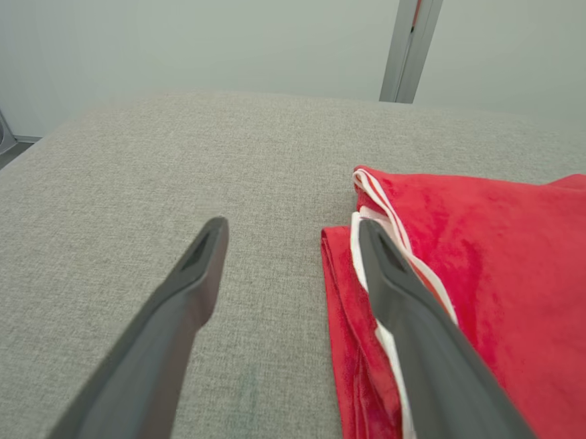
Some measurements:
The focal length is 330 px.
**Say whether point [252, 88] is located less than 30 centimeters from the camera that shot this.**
No.

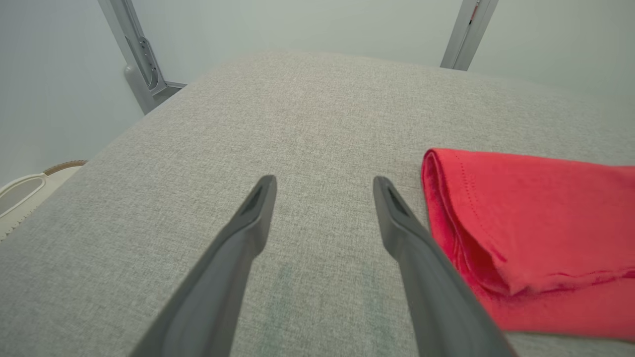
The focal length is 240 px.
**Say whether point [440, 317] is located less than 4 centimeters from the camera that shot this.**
No.

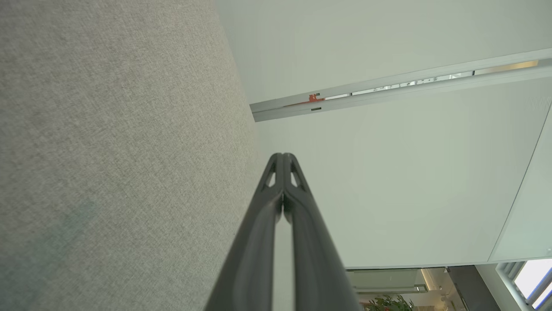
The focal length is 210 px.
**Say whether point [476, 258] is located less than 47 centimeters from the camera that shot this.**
No.

